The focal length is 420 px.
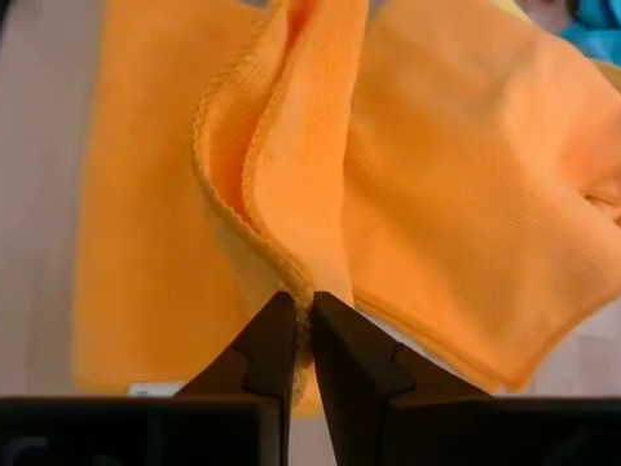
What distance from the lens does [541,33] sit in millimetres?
273

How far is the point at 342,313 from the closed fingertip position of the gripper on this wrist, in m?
0.019

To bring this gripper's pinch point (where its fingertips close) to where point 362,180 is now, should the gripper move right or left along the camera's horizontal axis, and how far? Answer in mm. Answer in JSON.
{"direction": "right", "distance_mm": 28}

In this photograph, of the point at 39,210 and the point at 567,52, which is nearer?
the point at 39,210

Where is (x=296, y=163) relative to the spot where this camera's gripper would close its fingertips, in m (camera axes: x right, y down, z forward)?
(-0.005, -0.041, 0.022)

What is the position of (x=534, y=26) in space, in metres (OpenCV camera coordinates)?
(0.139, -0.128, 0.275)

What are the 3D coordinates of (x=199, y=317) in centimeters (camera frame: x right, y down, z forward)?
(-4.9, 3.7, 18.1)

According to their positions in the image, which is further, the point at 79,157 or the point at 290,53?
the point at 79,157

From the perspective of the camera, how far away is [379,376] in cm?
6.6

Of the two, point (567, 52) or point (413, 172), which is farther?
point (567, 52)

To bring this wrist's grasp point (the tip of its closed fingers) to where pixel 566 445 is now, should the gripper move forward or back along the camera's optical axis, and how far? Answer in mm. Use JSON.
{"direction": "back", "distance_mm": 71}

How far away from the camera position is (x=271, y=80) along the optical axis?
130 millimetres

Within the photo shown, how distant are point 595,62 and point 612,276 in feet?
0.617

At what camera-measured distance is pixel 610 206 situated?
30.3 centimetres

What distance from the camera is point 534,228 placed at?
22.3 centimetres

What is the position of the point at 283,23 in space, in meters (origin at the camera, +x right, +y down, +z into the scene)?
(-0.009, -0.066, 0.132)

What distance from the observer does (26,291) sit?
0.535ft

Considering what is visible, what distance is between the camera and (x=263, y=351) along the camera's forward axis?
7.1cm

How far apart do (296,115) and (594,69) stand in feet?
0.827

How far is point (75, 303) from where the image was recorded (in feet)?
0.560

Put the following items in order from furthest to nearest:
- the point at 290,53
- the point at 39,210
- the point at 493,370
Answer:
the point at 493,370, the point at 39,210, the point at 290,53

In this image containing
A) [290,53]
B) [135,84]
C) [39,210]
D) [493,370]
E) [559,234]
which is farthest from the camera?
[493,370]

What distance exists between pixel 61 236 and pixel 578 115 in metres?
0.308

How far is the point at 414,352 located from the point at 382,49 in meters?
0.208

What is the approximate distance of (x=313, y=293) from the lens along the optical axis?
10.5 cm

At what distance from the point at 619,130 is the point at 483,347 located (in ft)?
0.556

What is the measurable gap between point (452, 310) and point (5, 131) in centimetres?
24.3
